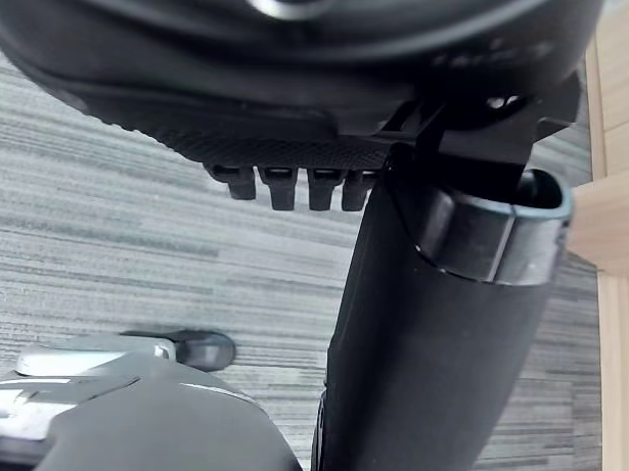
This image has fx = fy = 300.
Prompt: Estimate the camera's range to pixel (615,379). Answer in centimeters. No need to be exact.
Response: It's roughly 80 centimeters from the lens.

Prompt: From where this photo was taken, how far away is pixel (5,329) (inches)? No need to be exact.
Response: Roughly 18 inches from the viewpoint.

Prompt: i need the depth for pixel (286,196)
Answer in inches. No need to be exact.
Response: The depth is 5 inches.

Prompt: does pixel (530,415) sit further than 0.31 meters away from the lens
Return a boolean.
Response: true

